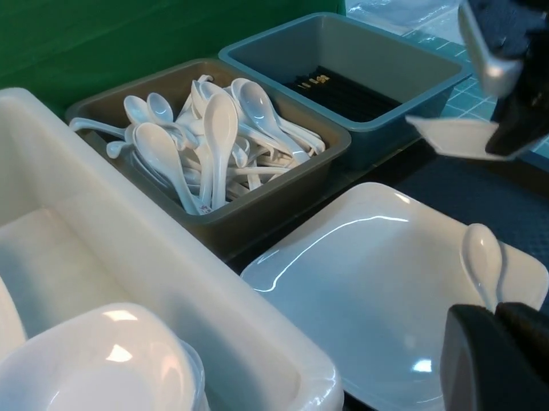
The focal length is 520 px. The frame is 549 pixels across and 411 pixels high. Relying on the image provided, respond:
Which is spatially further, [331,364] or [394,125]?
[394,125]

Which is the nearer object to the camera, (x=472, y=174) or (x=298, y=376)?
(x=298, y=376)

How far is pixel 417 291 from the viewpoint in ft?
1.69

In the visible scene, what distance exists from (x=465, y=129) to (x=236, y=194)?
0.876 ft

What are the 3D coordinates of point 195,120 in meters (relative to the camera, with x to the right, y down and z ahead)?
(-0.095, -0.104, 0.629)

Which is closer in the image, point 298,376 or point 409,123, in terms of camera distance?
point 298,376

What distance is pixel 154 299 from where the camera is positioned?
1.572ft

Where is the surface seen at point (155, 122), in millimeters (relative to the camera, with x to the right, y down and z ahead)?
(-151, -106, 662)

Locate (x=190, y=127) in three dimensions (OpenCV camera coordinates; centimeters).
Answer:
(-9.9, -9.3, 61.6)

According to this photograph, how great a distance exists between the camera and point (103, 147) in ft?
1.97

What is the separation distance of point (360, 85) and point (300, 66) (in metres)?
0.11

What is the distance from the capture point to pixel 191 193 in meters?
0.57

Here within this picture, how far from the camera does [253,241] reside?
0.57m

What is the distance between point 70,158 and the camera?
0.50 m

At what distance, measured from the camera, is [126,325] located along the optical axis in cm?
35.8

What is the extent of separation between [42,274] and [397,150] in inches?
18.25

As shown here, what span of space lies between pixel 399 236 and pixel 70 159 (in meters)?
0.35

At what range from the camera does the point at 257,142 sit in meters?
0.61

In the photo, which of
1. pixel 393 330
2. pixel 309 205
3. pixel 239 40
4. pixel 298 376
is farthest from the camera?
pixel 239 40

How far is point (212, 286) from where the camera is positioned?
1.179ft

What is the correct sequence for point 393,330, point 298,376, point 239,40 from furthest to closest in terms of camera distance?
point 239,40 → point 393,330 → point 298,376

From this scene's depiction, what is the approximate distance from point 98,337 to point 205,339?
0.278 feet

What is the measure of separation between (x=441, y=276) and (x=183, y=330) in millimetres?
263
